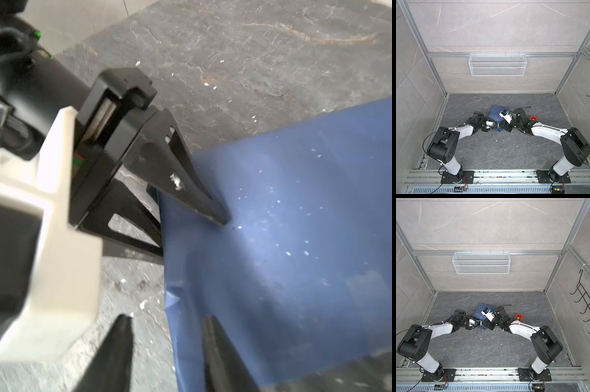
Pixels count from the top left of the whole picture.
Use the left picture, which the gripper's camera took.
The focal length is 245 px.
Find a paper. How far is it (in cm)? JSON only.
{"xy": [343, 232], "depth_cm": 14.5}
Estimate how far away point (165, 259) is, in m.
0.155
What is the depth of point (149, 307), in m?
0.215
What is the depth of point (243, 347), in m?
0.124
